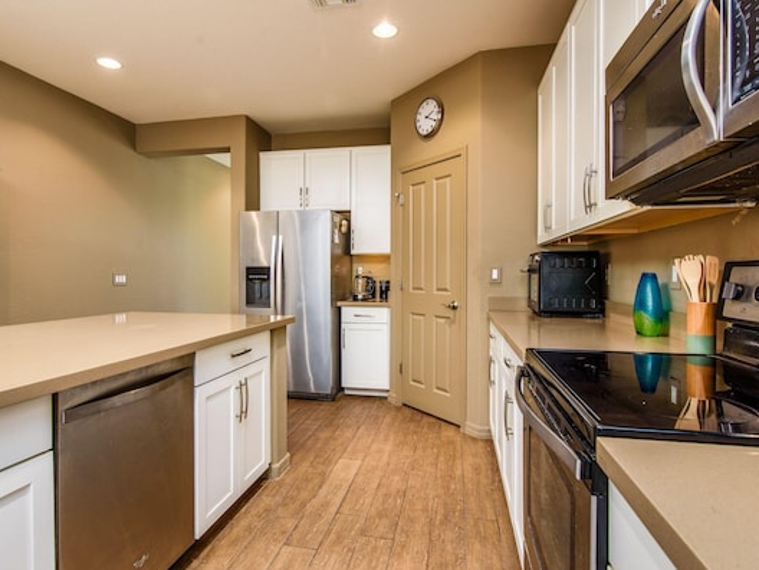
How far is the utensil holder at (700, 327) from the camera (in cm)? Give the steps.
Edge pixels: (701, 301), (700, 353)
Physical size ~ 16.6 cm
Size in the image = sqrt((701 - 700)**2 + (353 - 301)**2) = 52 px
Focal length ~ 440 px
Distance = focal length * physical size / size in the image = 440 * 16.6 / 52 = 140.5 cm
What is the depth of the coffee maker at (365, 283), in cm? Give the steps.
Edge pixels: (361, 266), (361, 301)
Physical size ~ 36.4 cm
Size in the image = 301 - 266 = 35 px
Distance = focal length * physical size / size in the image = 440 * 36.4 / 35 = 457.6 cm
